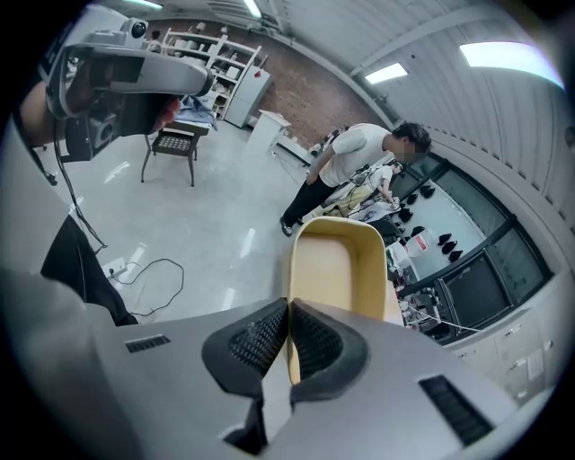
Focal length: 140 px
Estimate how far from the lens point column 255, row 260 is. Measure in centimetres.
147.9 centimetres
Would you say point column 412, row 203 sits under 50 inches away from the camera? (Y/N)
N
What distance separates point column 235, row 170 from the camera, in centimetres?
219.8 centimetres
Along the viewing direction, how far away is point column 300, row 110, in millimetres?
3531 millimetres
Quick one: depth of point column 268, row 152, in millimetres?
3378 millimetres
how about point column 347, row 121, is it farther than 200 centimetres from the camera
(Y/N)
Y
